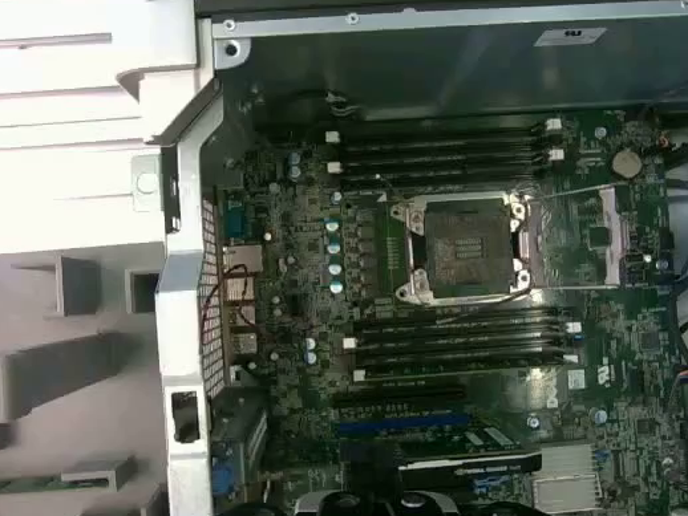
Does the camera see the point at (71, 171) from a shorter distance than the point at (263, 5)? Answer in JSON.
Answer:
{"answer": false}
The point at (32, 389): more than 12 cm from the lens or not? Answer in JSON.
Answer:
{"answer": true}
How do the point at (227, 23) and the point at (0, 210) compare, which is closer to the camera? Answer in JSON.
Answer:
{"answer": "point at (227, 23)"}
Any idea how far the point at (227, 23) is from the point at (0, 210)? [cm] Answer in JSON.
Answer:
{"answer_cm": 26.1}
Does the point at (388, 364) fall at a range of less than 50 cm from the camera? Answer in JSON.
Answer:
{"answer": true}
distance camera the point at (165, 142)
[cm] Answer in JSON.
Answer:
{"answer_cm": 21.8}
